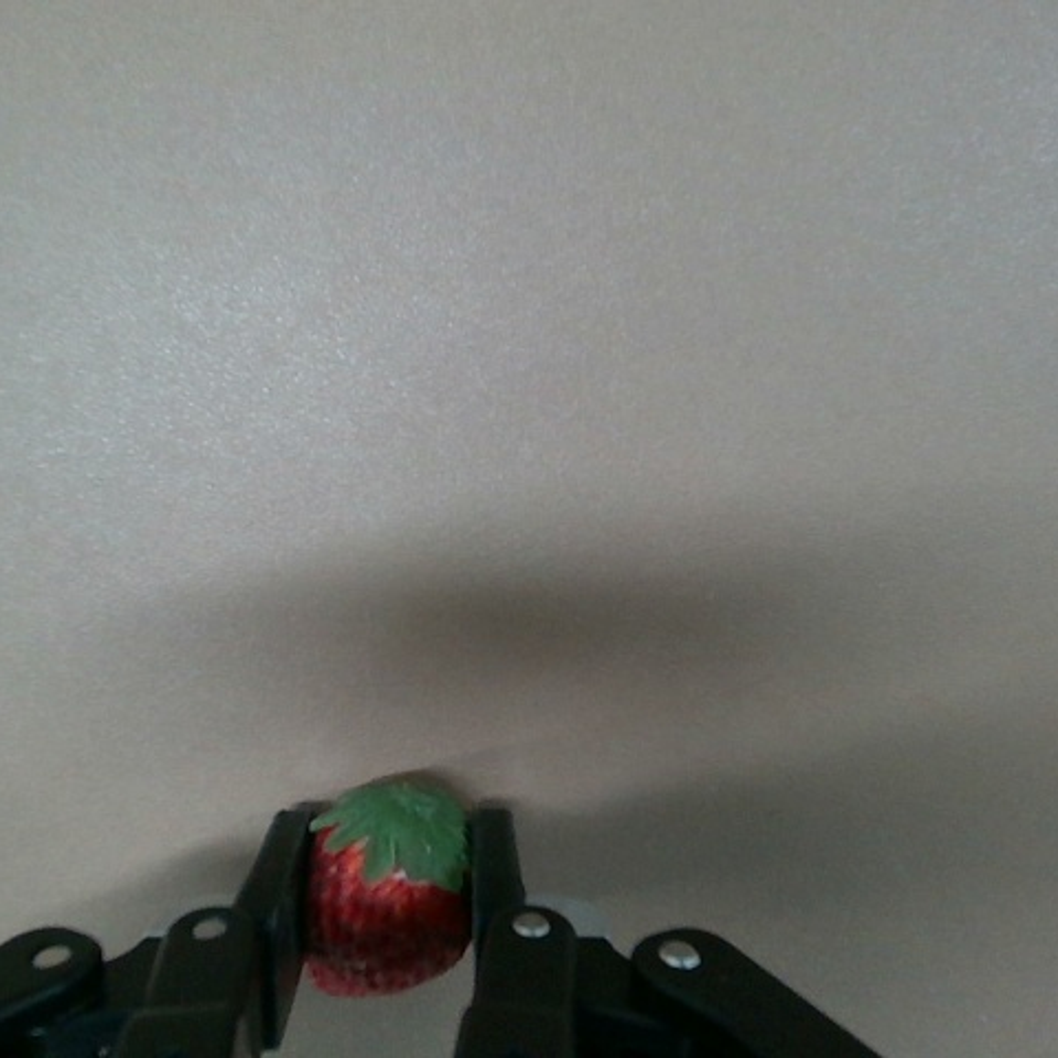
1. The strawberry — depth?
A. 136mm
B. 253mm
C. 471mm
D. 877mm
A.
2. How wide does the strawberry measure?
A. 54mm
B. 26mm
B.
